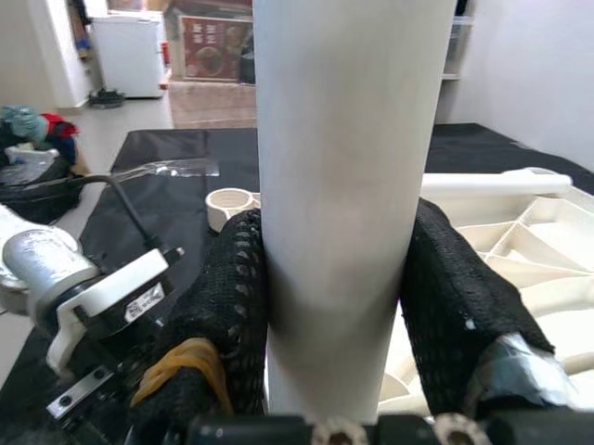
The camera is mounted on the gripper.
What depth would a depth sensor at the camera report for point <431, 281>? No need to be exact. around 7 centimeters
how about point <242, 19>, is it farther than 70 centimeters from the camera yes
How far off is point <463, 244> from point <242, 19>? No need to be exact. around 113 centimeters
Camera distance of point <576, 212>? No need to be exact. around 44 centimeters
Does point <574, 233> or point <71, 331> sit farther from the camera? point <574, 233>
